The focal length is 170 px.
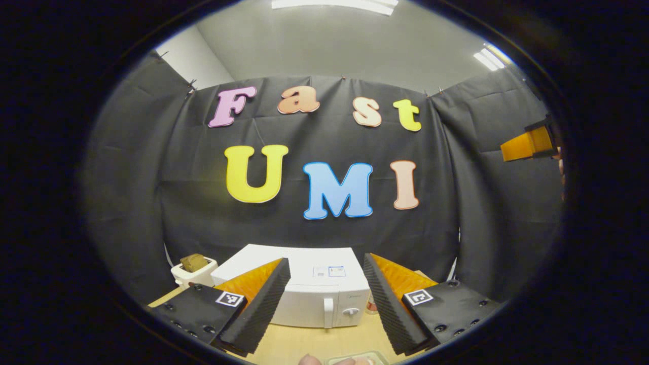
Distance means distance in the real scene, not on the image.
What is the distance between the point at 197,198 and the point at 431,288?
0.997 metres

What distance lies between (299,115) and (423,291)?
0.982m

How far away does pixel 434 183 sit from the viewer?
87.7 centimetres

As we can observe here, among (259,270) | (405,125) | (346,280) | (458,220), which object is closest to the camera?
(259,270)

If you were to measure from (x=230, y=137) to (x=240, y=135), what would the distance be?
59 millimetres

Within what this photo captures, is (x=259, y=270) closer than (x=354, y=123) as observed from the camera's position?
Yes

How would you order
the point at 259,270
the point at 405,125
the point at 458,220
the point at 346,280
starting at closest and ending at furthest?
the point at 259,270 < the point at 346,280 < the point at 458,220 < the point at 405,125

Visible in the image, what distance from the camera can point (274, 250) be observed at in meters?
0.562

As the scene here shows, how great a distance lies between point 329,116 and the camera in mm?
885

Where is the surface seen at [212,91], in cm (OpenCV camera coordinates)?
(-87.2, -82.4, 82.2)

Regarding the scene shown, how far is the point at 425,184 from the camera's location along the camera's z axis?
0.881 meters

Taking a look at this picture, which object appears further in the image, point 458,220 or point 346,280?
point 458,220

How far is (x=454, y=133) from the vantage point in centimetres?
81.5

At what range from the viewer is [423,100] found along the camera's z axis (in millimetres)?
1012

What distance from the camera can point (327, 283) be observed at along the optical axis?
0.345 meters

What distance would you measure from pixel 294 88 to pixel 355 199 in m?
0.906

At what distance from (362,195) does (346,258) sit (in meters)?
0.421

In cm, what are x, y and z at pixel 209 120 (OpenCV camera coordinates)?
(-74.9, -47.2, 77.9)

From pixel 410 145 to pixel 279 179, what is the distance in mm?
841

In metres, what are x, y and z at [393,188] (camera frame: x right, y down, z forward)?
(0.394, 0.027, 0.857)

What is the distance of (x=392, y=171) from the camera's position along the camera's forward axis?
0.876 metres

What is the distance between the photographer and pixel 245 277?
0.099 m

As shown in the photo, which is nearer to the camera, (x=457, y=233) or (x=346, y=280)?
(x=346, y=280)
